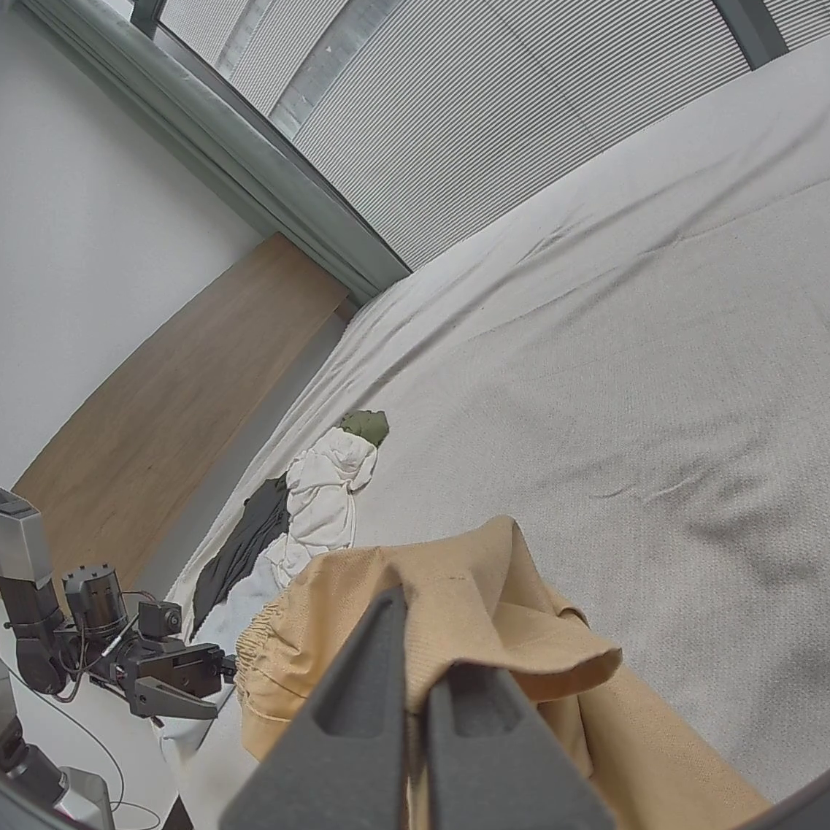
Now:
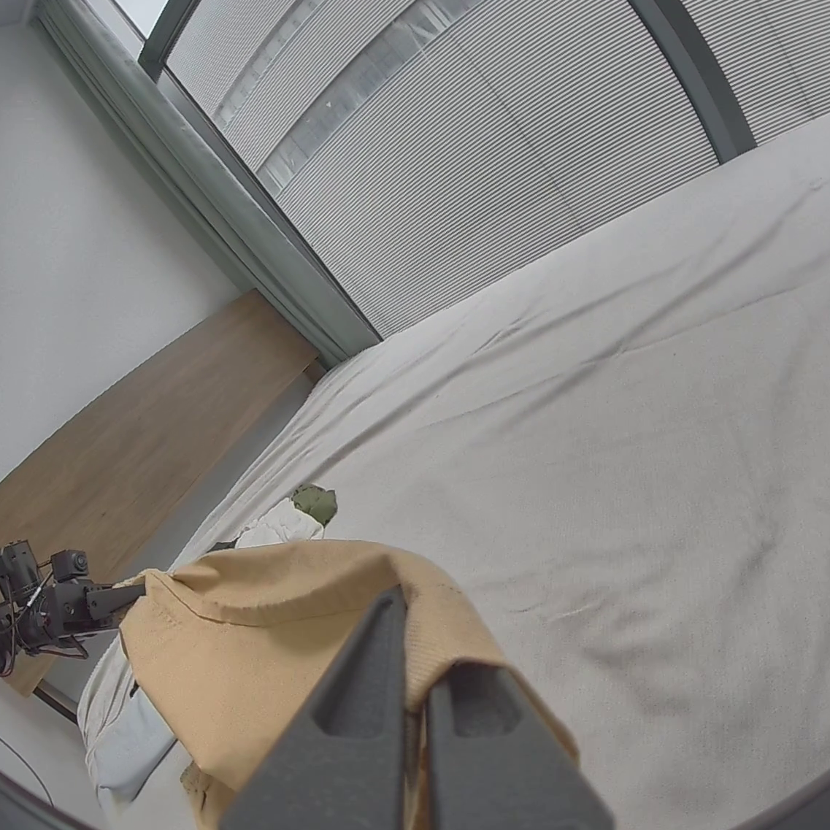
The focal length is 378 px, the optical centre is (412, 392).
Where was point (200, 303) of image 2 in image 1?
[224, 251]
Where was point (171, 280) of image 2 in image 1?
[193, 233]
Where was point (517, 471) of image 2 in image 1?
[584, 362]
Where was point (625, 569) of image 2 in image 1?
[720, 439]
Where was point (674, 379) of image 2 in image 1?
[740, 259]
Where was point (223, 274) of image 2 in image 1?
[245, 222]
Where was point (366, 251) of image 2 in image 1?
[390, 182]
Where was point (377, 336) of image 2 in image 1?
[407, 269]
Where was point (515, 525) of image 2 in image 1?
[591, 413]
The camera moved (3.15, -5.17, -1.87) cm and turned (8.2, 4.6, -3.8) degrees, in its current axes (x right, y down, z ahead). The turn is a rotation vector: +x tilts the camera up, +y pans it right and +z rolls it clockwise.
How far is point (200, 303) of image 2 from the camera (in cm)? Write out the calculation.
Same point in image 1: (224, 251)
Lens distortion: too large to triangulate
Depth by eye ~ 134.9 cm
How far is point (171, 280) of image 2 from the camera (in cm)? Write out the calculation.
Same point in image 1: (193, 233)
Lens distortion: too large to triangulate
Depth by eye ~ 127.7 cm
